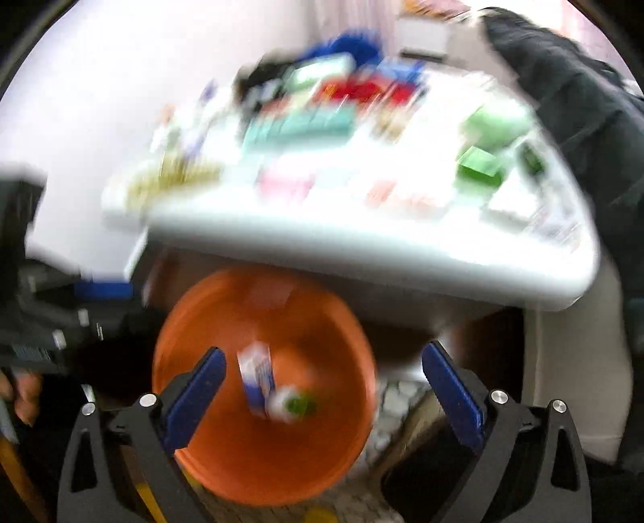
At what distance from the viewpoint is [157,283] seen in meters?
0.641

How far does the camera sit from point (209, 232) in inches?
7.39

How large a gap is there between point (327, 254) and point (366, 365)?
10.2cm

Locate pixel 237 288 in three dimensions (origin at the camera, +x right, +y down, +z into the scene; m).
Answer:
(-0.094, 0.009, 0.257)

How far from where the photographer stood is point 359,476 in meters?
0.343

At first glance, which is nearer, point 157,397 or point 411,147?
point 157,397

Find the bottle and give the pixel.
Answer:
(292, 404)

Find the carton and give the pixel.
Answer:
(258, 380)

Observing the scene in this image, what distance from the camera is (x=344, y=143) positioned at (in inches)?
8.56

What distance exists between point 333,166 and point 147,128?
673 millimetres

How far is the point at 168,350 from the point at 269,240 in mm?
185

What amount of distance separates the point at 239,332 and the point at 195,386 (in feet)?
0.837

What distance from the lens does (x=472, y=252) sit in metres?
0.143

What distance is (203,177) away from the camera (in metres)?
0.211

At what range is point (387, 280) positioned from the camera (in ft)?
0.533

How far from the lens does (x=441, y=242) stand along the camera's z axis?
15.0 centimetres

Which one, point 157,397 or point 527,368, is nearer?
point 157,397

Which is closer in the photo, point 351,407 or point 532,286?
point 532,286

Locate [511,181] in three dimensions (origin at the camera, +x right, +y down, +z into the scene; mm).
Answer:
(177, -93, 170)
